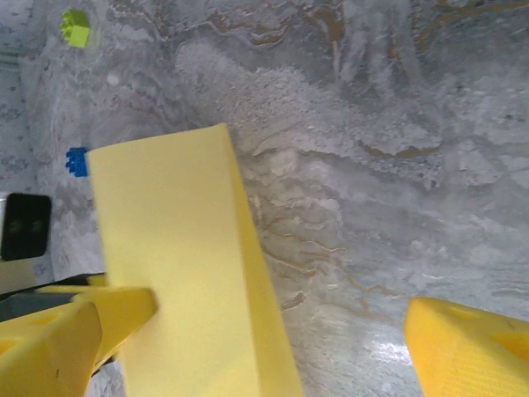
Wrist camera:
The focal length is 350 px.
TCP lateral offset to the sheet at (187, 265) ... Left 1.3 in.
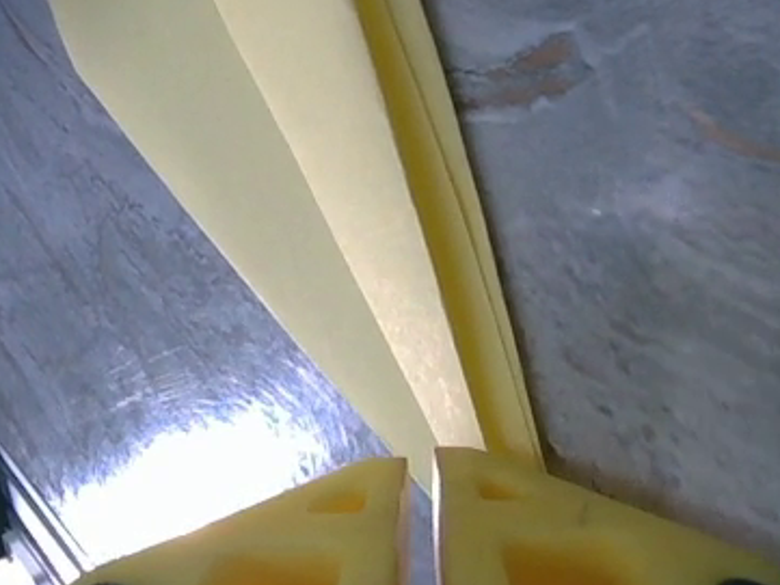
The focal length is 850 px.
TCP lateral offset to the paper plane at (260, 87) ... Left 0.9 in.
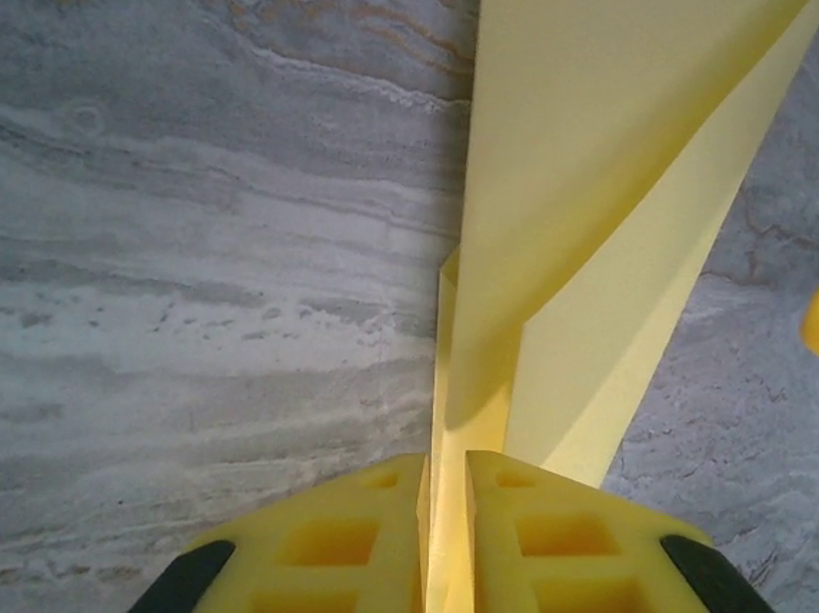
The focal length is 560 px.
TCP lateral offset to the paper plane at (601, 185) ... Right 1.3 in.
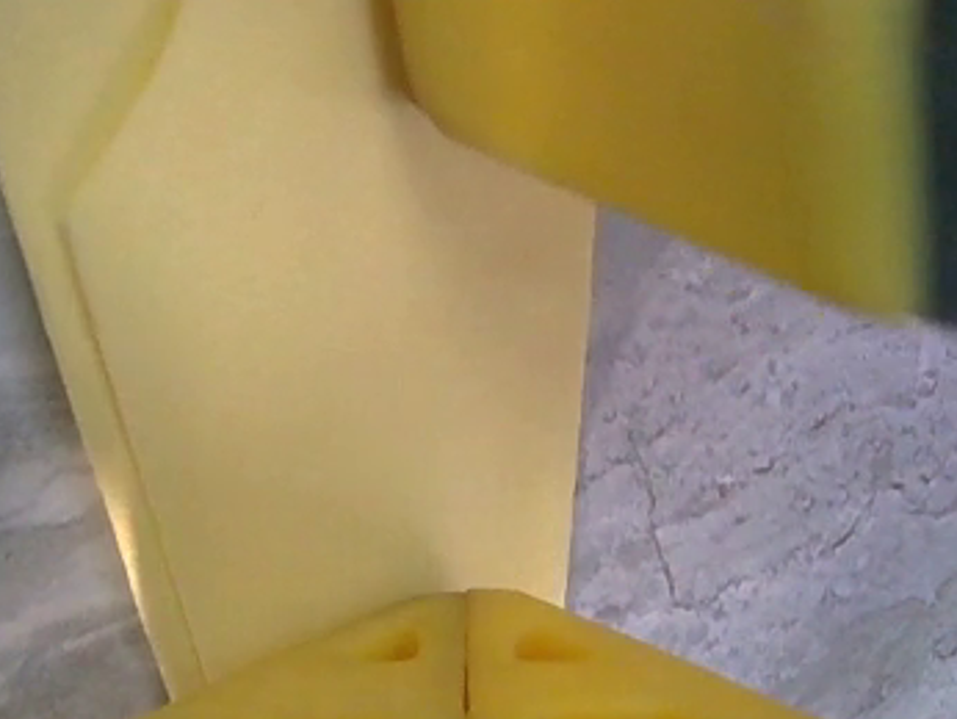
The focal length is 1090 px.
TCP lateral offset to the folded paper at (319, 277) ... Left 0.4 in.
